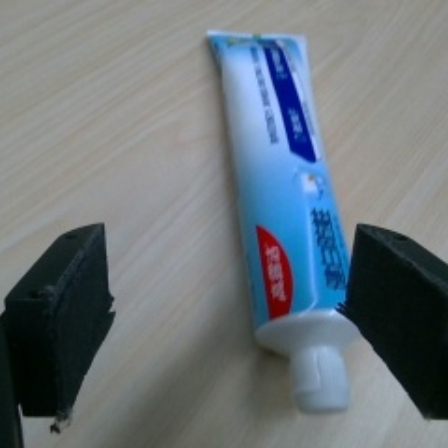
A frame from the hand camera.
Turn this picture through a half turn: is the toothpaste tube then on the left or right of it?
left

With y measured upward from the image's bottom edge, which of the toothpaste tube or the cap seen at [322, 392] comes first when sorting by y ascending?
the cap

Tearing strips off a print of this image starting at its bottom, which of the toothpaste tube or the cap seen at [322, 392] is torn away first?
the cap

